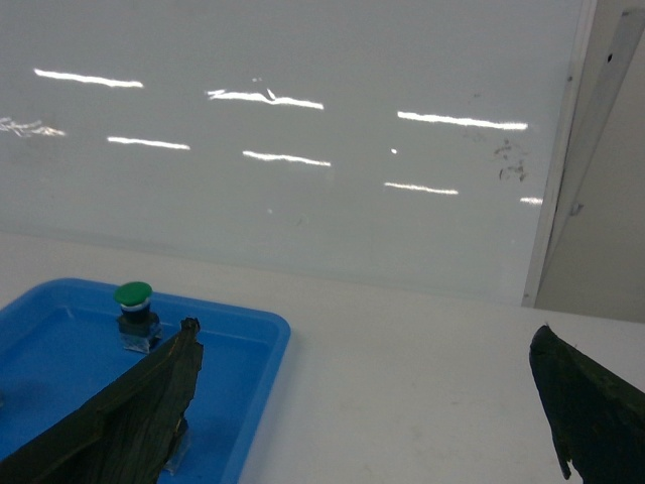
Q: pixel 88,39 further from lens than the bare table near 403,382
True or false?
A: True
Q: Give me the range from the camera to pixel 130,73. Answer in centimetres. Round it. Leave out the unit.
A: 61
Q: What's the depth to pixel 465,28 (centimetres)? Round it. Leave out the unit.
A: 55
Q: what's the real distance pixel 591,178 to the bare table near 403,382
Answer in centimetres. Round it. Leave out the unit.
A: 44
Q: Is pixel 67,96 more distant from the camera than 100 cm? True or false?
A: False
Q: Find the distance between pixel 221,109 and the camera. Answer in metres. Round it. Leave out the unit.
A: 0.61
